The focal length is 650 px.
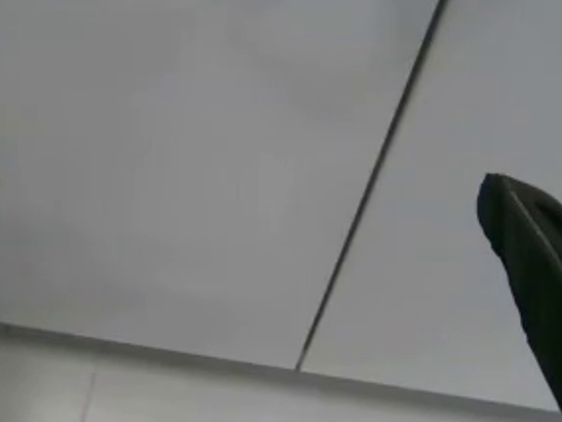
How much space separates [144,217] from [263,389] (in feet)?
1.036

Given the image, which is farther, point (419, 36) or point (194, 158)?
point (194, 158)

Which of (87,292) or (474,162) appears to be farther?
(87,292)

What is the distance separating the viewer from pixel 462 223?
1.320 ft

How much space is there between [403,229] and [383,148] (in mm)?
71

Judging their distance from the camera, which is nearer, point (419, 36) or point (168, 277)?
point (419, 36)

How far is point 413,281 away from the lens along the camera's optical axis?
0.458m

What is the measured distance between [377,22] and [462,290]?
22.7 cm

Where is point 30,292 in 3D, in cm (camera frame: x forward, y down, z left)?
(55.2, 7.4, 22.4)

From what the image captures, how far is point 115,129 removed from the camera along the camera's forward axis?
0.377 meters

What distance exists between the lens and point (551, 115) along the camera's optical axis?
1.083 feet

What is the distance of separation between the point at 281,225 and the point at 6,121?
18.8 centimetres

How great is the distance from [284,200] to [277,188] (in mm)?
11

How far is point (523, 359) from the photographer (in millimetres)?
527

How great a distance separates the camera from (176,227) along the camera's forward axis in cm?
44.8

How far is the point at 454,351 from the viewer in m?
0.529

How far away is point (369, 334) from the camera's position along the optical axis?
1.719 feet

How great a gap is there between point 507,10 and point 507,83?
1.63 inches

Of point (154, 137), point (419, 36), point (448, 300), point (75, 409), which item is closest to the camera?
point (419, 36)

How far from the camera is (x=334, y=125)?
353 mm

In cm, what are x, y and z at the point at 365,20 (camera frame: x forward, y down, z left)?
(29.8, -8.6, -3.7)

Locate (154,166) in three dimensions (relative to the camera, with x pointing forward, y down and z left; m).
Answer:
(0.401, -0.028, 0.080)

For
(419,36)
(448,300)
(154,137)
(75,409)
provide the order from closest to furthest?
(419,36) < (154,137) < (448,300) < (75,409)
